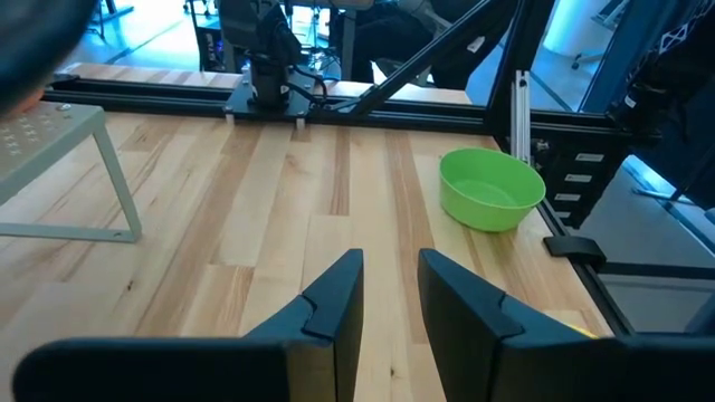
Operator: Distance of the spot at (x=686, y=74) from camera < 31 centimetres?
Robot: no
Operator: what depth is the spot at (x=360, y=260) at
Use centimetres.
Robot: 9.7 centimetres
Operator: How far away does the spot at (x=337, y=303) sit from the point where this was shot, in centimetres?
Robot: 7.1 centimetres
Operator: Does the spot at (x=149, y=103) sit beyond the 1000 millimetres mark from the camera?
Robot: no
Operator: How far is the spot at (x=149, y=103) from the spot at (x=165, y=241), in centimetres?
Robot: 31.1 centimetres
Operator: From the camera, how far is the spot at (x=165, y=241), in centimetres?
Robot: 35.6 centimetres
